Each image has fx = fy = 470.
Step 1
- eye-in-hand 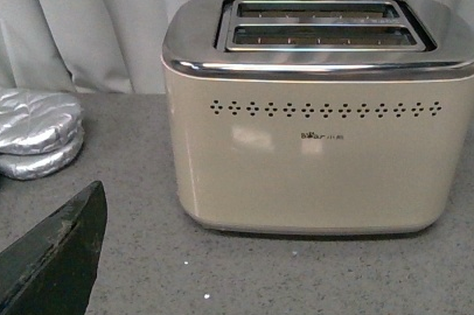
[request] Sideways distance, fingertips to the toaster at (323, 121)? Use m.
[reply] Right: 0.044 m.
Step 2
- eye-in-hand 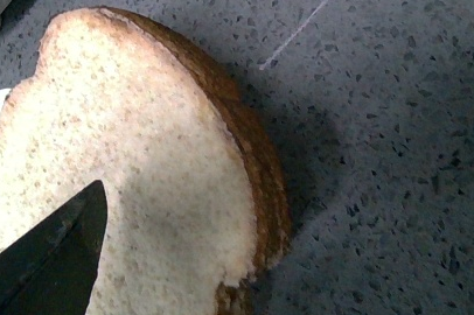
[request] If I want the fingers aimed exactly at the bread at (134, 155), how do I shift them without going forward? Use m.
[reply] Left: 0.035 m / up: 0.001 m.
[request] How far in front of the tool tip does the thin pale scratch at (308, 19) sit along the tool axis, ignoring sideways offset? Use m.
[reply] 0.051 m.
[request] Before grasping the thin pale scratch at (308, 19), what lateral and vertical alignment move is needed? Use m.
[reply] Right: 0.009 m / up: 0.020 m.
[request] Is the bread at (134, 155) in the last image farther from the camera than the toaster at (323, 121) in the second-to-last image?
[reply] No.
